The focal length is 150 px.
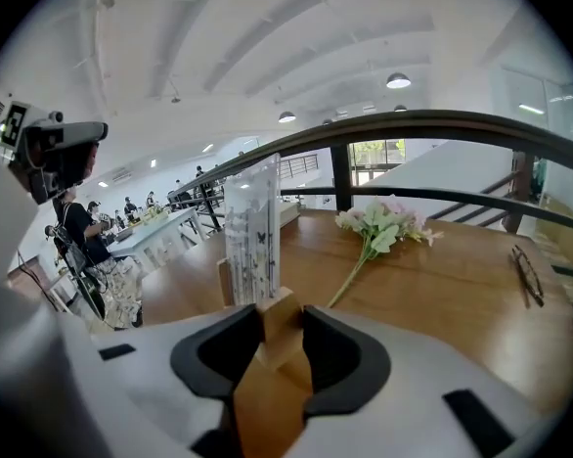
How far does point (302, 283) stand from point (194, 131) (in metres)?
5.037

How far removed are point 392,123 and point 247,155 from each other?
65.1cm

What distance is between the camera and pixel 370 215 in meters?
0.280

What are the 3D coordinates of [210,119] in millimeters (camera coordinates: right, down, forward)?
(-2234, -3244, 3529)

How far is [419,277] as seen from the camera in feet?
0.584

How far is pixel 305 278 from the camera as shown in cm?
25.0

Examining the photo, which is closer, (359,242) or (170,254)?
(359,242)

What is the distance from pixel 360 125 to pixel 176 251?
2983 mm

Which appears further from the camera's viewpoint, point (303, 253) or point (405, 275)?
point (303, 253)

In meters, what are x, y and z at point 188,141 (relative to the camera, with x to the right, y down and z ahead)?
(-2.778, -2.497, 3.389)

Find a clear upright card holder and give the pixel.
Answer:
(254, 231)

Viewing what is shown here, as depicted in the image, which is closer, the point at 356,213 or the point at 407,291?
the point at 407,291

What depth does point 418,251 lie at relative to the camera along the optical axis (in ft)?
0.739

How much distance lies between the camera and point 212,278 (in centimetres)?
30.8

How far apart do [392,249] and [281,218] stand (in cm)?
31.3

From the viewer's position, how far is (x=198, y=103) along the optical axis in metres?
3.125

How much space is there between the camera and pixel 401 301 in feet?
0.517

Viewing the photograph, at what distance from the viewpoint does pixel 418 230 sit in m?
0.240
